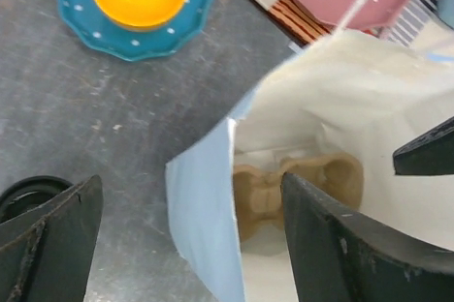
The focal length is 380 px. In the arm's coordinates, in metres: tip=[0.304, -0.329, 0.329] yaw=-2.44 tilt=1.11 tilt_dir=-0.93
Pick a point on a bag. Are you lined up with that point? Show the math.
Bag: pixel (357, 95)
Spot straight below the gripper: (162, 211)
Error right in the picture ≈ 0.162 m
Error up in the picture ≈ 0.092 m
Picture right, in the arm's axes = (cos(yaw), sin(yaw)) = (cos(-2.44), sin(-2.44)) = (-0.764, -0.645)
Picture up, in the arm's axes = (-sin(yaw), cos(yaw)) = (0.645, -0.764)
Move = error right · picture right + error up · picture up = 0.162 · (-0.764, -0.645) + 0.092 · (0.645, -0.764) = (-0.064, -0.175) m
Goal = tip + move = (0.304, -0.329) + (-0.064, -0.175) = (0.240, -0.504) m
Length of the move = √((-0.064)² + (-0.175)²) = 0.186 m
Lined up (within 0.02 m)? 0.186 ≥ 0.02, so no
